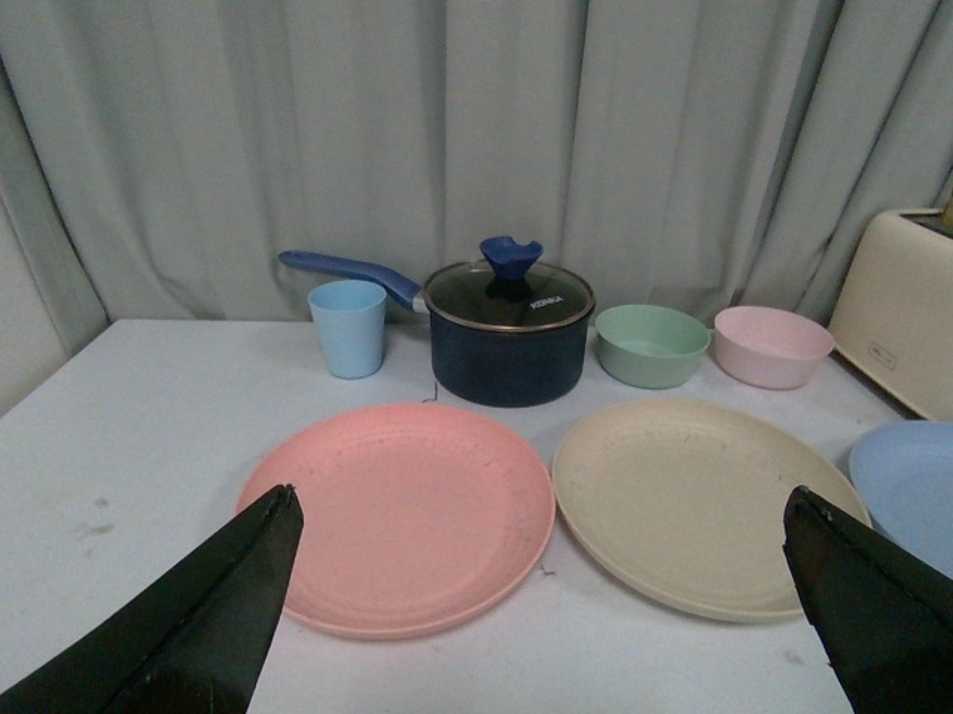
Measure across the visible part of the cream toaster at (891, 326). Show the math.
Physical span ≈ 18.8 cm
Endpoints: (891, 211), (891, 393)
Apparent span = 393 - 211 = 182 px
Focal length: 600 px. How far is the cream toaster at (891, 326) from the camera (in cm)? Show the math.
Depth = focal length * physical span / apparent span = 600 * 18.8 / 182 = 62.0 cm
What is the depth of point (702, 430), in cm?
52.5
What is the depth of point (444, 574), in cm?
39.6
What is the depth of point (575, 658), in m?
0.352
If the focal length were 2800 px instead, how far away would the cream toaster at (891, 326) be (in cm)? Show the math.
Depth = focal length * physical span / apparent span = 2800 * 18.8 / 182 = 289.2 cm
